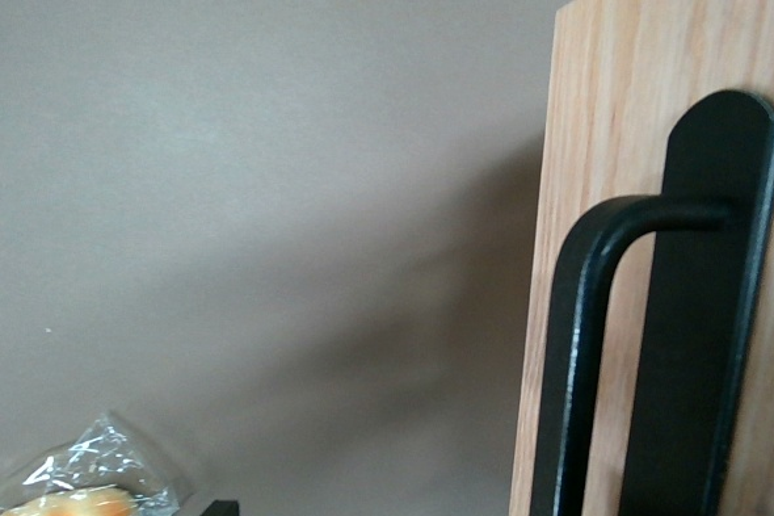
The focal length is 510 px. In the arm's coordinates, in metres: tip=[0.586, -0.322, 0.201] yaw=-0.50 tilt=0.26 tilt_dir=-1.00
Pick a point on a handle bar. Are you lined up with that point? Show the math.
Handle bar: at (571, 394)
Spot straight below the gripper: (337, 318)
Error right in the picture ≈ 0.027 m
Error up in the picture ≈ 0.056 m (measured in the arm's xy plane; from this camera angle, the point appears below the landing spot)
Picture right, in the arm's axes = (cos(yaw), sin(yaw)) = (cos(-0.50), sin(-0.50)) = (0.878, -0.479)
Picture up, in the arm's axes = (-sin(yaw), cos(yaw)) = (0.479, 0.878)
Move = error right * picture right + error up * picture up = 0.027 * (0.878, -0.479) + 0.056 * (0.479, 0.878) = (0.051, 0.036) m
Goal = tip + move = (0.586, -0.322) + (0.051, 0.036) = (0.637, -0.286) m
Length of the move = sqrt(0.051^2 + 0.036^2) = 0.062 m
Lined up (within 0.02 m)? 0.062 >= 0.02, so no
